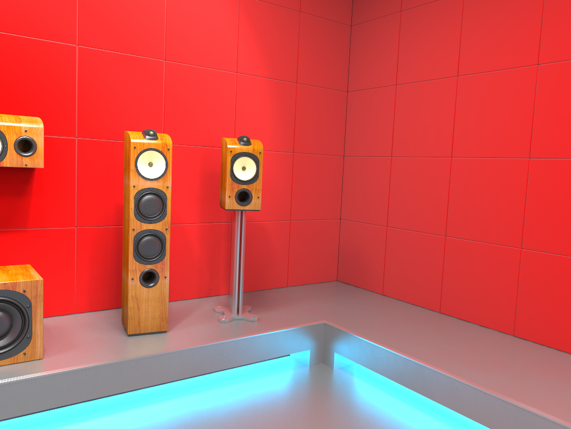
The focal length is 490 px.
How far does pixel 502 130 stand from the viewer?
9.30 feet

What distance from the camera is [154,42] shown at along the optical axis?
294cm

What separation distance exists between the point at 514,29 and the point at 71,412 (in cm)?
300

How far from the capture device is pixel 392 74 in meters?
3.49

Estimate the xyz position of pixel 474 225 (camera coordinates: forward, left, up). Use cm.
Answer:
(299, -114, -7)

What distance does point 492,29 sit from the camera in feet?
9.42

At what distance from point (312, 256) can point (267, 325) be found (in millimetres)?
1132

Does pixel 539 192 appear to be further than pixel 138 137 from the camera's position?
Yes

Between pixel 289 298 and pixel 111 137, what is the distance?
61.0 inches

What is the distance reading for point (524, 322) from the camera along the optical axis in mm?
2743

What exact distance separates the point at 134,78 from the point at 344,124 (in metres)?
1.68

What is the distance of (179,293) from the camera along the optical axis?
10.5 ft

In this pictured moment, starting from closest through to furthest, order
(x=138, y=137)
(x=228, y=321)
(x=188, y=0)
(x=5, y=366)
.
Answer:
(x=5, y=366), (x=138, y=137), (x=228, y=321), (x=188, y=0)

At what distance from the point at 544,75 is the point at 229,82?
1863 millimetres

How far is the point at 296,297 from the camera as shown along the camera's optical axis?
343cm

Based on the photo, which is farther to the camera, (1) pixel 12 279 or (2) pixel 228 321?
(2) pixel 228 321

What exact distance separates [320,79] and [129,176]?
5.95 feet

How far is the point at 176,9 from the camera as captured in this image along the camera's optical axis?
3.00 meters

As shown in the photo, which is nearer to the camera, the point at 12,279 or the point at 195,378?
the point at 12,279

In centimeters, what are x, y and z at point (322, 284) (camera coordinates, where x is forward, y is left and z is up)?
(385, -28, -54)

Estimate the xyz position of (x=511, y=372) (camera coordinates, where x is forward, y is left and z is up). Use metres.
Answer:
(2.27, -1.04, -0.73)

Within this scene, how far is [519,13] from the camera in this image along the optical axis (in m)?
2.74

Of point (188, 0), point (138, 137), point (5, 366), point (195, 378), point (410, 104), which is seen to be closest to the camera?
point (5, 366)
